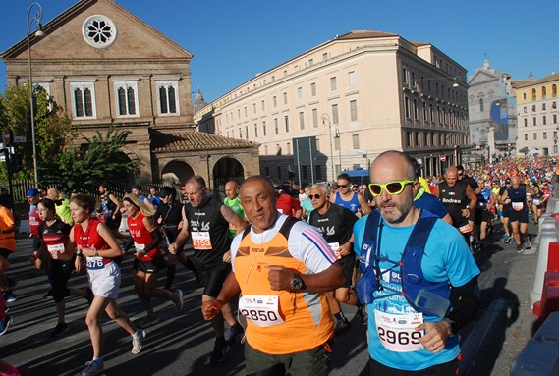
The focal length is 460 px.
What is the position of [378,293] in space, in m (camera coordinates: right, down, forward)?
(0.58, 0.62, 2.73)

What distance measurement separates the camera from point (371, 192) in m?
2.75

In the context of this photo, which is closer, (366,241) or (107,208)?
(366,241)

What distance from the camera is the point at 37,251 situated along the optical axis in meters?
6.87

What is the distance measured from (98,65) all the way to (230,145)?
12701 millimetres

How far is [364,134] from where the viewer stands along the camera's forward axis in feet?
171

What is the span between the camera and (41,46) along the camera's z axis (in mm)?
35255

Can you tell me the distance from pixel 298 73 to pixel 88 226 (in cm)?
5551

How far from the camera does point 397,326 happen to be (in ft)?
8.67

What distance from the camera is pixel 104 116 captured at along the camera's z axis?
3675cm

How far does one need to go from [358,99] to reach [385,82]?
3.42 meters

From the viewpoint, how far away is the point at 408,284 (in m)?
2.59

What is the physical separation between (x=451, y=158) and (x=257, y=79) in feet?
106

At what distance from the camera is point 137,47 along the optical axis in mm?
37544

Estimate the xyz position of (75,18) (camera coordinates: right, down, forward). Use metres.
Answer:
(-15.93, -13.24, 36.16)

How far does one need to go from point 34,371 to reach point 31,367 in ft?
0.52

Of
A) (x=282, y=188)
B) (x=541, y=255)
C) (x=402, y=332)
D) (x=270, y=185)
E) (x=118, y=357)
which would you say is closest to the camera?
(x=402, y=332)

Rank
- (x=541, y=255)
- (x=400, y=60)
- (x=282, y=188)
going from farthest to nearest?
(x=400, y=60)
(x=282, y=188)
(x=541, y=255)

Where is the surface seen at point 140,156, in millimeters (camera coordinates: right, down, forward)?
(-9476, -2148, 31699)

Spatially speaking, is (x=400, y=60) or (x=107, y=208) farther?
(x=400, y=60)

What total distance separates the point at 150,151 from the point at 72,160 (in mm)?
7156

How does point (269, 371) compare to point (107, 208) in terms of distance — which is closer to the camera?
point (269, 371)

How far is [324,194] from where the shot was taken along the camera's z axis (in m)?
6.72
